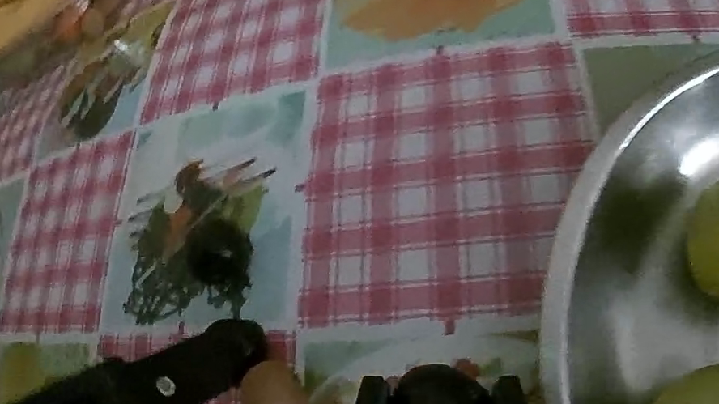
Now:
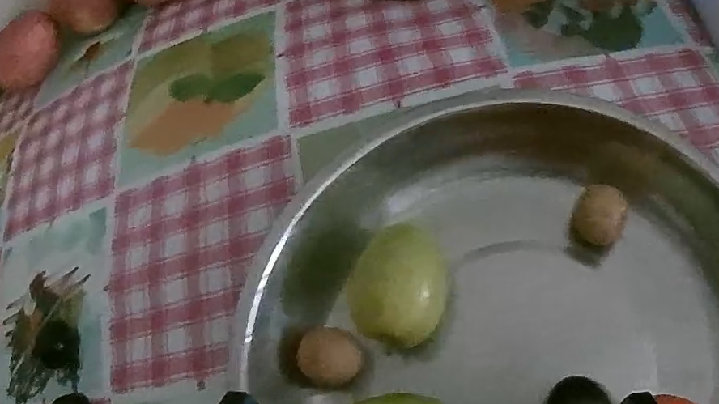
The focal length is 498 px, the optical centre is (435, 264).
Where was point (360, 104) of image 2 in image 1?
[652, 29]
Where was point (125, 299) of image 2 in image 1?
[331, 205]
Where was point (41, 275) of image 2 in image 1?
[196, 165]
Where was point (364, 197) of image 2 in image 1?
[693, 128]
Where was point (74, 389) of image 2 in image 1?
[234, 313]
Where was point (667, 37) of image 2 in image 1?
out of view
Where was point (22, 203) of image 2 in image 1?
[172, 81]
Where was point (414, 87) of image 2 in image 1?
[709, 25]
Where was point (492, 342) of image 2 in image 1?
out of view
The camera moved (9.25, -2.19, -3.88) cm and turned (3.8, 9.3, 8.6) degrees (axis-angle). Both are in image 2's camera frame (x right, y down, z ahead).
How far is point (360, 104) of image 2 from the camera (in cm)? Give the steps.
Match in image 1: (652, 29)
Lens distortion: too large to triangulate
Depth by eye ≈ 25.8 cm
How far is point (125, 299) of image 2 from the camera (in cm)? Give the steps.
Match in image 1: (331, 205)
Lens distortion: too large to triangulate
Depth by eye ≈ 23.4 cm
